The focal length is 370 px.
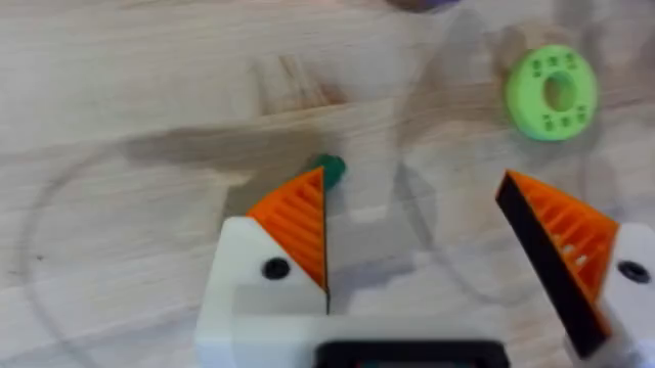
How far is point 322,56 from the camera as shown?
0.327 metres

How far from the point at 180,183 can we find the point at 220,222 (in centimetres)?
4.4

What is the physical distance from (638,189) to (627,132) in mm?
62

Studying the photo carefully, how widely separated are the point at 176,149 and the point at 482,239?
0.281 m

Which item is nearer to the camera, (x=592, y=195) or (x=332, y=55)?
(x=332, y=55)

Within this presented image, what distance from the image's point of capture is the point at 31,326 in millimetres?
267

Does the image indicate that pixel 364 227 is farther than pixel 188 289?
Yes

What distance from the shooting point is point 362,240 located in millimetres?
323

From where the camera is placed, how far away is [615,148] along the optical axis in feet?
1.282

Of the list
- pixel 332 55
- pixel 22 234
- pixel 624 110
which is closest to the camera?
pixel 22 234

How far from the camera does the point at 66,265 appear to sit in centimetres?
27.3

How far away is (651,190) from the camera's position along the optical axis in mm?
398

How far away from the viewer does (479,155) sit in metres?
0.354

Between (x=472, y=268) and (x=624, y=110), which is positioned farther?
(x=624, y=110)

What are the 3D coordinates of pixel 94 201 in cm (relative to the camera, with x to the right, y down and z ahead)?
(-17.3, 1.0, 28.0)

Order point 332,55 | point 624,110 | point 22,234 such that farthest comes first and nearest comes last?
point 624,110 > point 332,55 > point 22,234

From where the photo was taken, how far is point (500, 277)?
1.150 ft

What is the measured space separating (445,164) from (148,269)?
267mm

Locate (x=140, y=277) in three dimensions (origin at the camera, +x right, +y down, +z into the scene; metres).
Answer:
(-0.140, 0.068, 0.284)

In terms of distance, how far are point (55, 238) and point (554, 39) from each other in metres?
0.486

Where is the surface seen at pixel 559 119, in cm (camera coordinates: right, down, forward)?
(22.2, -6.5, 35.3)

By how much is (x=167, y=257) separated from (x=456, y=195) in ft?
0.837

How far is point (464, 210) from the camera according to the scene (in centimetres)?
34.6
